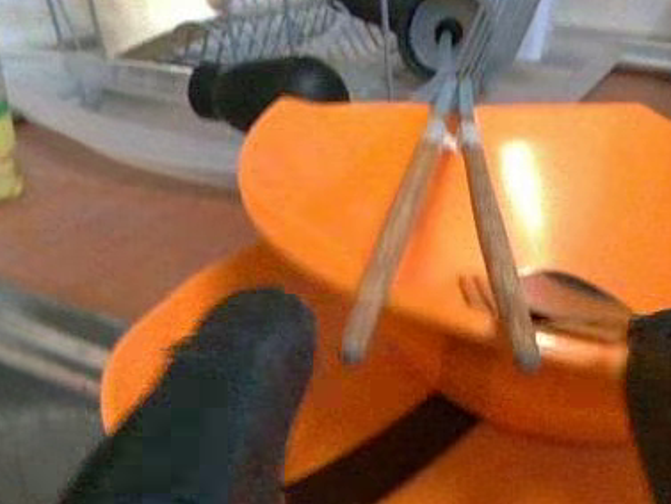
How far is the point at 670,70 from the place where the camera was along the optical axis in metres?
0.64

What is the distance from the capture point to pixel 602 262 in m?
0.26

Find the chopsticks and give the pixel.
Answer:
(486, 211)

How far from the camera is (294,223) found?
0.17m

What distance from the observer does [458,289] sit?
0.804 feet

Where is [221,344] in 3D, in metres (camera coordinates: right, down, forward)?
(-0.013, 0.011, 0.083)

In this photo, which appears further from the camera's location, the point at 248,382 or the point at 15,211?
the point at 15,211

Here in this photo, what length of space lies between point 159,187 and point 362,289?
258mm

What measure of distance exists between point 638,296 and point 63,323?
19.7cm

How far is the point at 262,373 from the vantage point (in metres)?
0.08

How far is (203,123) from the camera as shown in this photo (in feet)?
1.26

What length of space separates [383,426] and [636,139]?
0.524 ft

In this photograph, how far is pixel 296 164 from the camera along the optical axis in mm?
216

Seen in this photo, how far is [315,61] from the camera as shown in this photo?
1.137ft

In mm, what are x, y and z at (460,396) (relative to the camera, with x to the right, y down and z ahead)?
(33, 38, 189)

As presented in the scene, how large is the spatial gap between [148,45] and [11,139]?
0.13m

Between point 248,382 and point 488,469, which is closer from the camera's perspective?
point 248,382

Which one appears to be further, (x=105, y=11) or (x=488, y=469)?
(x=105, y=11)
